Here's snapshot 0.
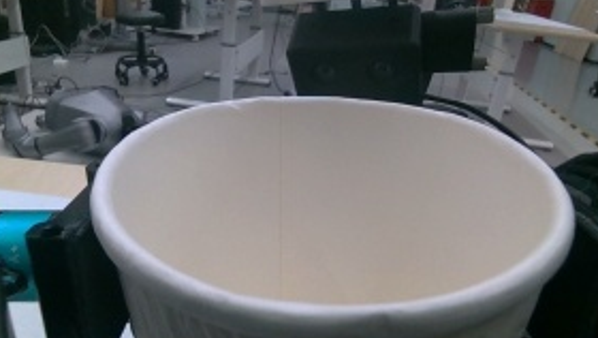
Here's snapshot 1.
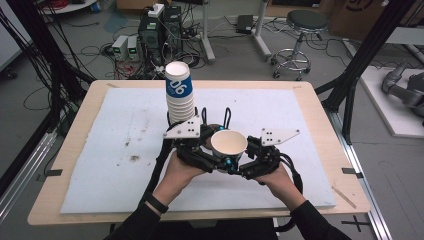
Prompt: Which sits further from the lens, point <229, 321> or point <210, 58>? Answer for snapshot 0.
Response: Point <210, 58>.

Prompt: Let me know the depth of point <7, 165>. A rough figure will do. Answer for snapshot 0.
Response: 54 cm.

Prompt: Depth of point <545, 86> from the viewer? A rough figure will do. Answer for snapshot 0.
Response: 328 cm.

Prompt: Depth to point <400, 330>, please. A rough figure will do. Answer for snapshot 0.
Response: 5 cm.

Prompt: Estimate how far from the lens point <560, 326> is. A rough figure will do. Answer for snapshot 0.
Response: 8 cm.

